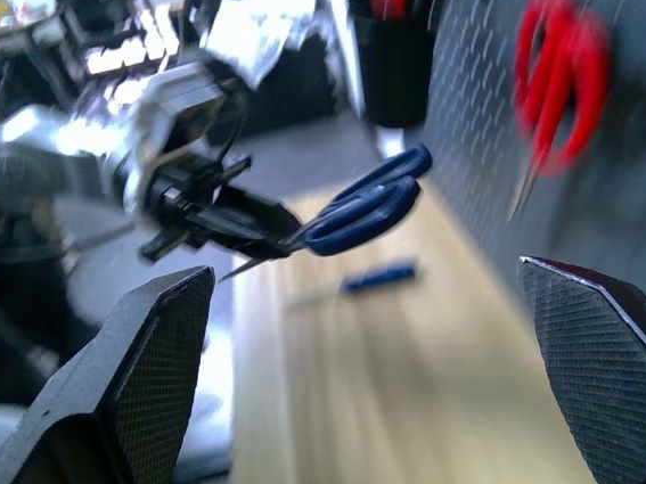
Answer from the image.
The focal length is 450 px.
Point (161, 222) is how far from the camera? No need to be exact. 0.31 meters.
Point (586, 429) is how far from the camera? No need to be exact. 0.08 meters.
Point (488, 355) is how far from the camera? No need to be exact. 0.40 meters.
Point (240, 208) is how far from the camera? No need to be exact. 0.32 meters.
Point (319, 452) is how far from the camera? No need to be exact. 0.35 meters.
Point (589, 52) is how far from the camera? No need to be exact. 0.21 meters.
